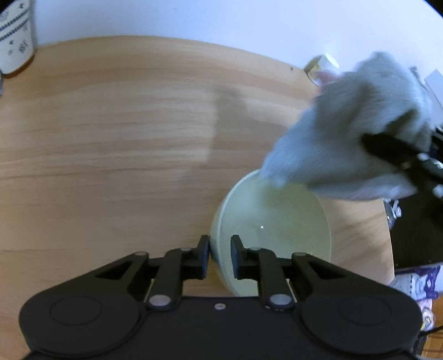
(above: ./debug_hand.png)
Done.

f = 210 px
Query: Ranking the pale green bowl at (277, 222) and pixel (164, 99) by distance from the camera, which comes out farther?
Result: pixel (164, 99)
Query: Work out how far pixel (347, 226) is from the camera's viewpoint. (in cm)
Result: 27.0 cm
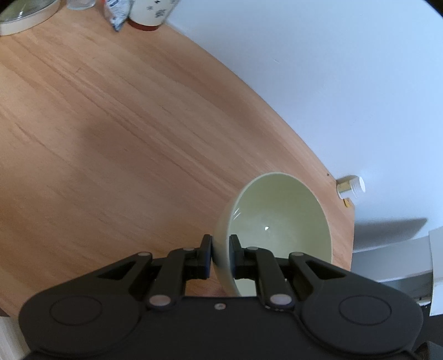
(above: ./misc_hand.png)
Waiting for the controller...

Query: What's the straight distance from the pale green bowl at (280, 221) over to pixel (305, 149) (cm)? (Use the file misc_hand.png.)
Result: 29.7 cm
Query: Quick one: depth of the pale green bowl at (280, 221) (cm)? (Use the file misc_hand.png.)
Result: 18.1 cm
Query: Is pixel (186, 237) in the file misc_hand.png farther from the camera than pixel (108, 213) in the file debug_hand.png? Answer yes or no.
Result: yes
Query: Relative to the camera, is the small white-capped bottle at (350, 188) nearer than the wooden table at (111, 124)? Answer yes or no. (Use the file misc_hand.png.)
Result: no
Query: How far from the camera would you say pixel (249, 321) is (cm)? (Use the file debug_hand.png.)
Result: 5.0 cm
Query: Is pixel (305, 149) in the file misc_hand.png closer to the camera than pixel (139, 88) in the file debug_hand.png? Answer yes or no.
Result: no
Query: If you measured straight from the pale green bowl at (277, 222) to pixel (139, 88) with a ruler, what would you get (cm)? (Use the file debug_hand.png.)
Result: 22.4 cm
